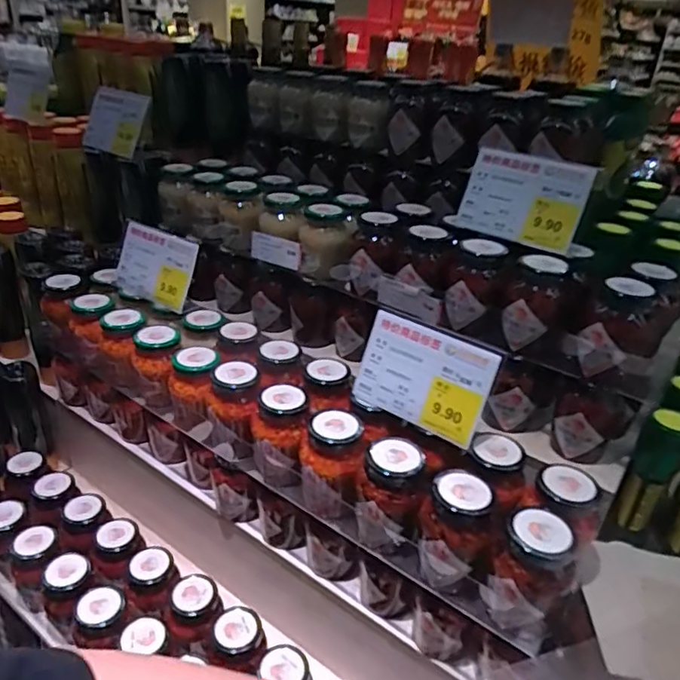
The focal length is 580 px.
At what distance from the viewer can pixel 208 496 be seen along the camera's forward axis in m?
0.828

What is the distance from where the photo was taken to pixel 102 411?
3.063 ft

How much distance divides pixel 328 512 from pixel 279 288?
1.206ft

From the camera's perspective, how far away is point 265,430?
2.093ft

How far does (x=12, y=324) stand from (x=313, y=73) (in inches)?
30.11

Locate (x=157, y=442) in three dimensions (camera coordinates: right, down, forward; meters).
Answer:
(-0.270, 0.151, 0.853)

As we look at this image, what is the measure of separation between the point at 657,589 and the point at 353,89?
787mm

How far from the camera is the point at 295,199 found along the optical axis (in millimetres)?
873

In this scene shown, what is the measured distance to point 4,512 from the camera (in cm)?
81.8

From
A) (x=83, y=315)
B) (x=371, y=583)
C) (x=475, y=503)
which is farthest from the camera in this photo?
(x=83, y=315)

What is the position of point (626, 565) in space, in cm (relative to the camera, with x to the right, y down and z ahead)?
(30.2, 23.7, 60.9)

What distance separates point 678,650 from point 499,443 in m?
0.239

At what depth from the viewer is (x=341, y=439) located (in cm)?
60.2

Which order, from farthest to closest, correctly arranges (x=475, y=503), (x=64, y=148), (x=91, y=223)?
(x=91, y=223), (x=64, y=148), (x=475, y=503)

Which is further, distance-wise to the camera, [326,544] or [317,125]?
[317,125]

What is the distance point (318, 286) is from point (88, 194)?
2.043 feet

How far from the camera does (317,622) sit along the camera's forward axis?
79.7cm

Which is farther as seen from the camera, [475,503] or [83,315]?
[83,315]

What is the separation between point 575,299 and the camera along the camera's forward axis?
0.644 m

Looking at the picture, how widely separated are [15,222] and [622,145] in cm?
110.2

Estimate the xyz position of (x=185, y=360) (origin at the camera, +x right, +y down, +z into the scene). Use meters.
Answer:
(-0.195, 0.026, 0.732)

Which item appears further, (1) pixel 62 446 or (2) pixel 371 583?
(1) pixel 62 446

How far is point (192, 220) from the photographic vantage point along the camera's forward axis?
98.4 centimetres
